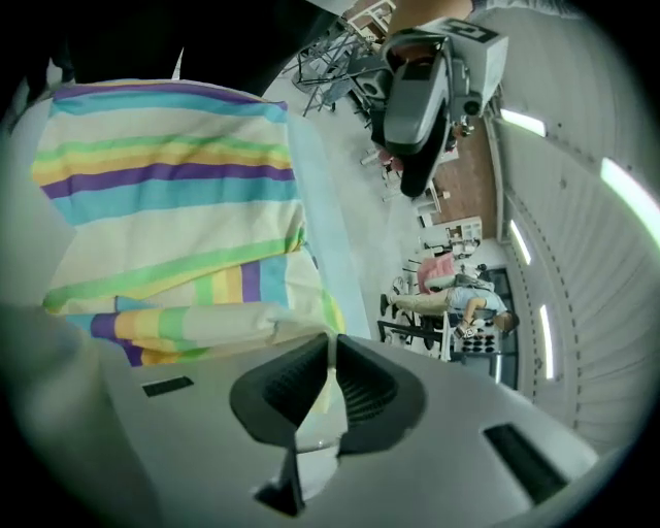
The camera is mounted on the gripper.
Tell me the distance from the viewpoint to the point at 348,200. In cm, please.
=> 163.3 centimetres.
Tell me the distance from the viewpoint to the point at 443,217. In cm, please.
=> 398.9 centimetres.
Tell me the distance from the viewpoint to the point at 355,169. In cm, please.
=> 187.4 centimetres.
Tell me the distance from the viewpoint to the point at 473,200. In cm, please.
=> 326.5 centimetres.
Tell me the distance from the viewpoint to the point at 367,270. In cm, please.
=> 171.0 centimetres.
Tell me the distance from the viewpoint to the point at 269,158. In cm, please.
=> 22.1 centimetres.
